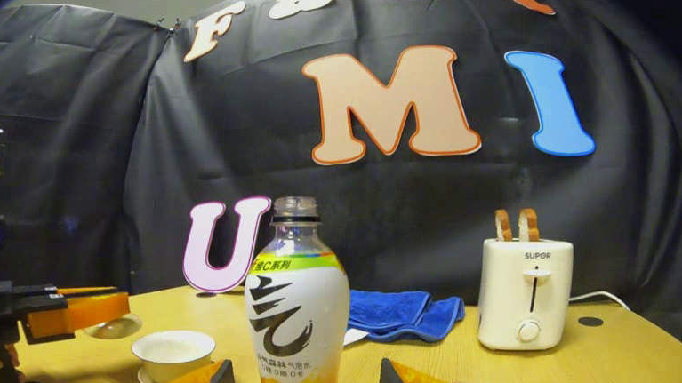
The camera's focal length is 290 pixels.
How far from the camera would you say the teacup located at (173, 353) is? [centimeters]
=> 20.5 cm
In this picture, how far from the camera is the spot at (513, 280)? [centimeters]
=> 30.5 cm
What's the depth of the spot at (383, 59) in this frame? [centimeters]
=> 62.7 cm
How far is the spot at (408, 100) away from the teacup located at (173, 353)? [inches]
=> 25.8 in
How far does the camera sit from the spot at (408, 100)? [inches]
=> 23.7 in
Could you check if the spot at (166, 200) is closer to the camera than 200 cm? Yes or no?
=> yes
